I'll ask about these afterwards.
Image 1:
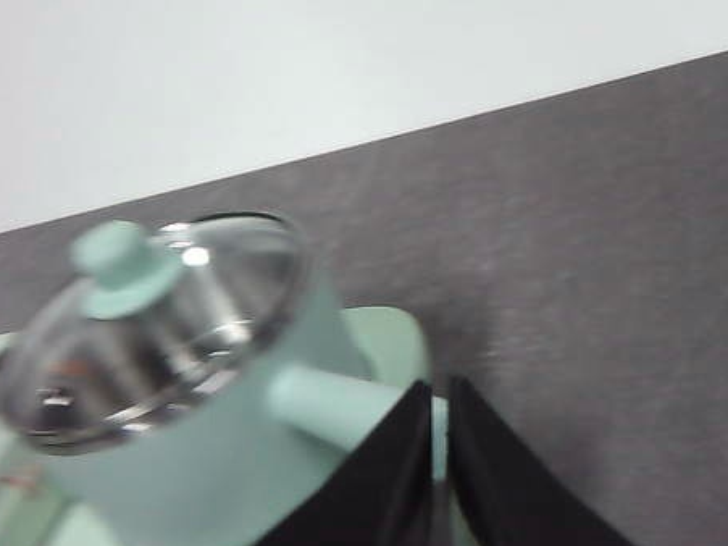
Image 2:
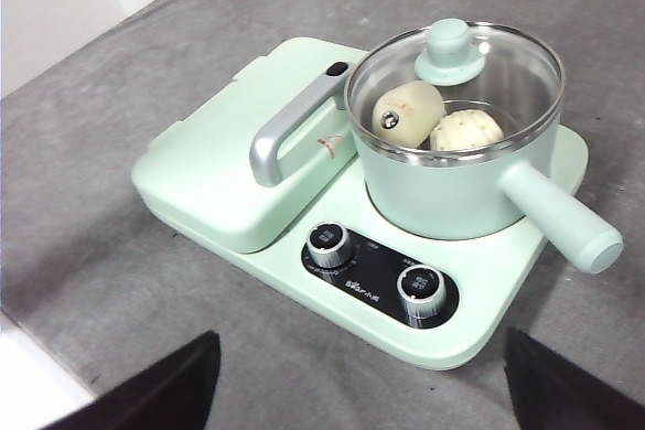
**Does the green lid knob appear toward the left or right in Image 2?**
right

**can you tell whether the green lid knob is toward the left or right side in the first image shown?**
left

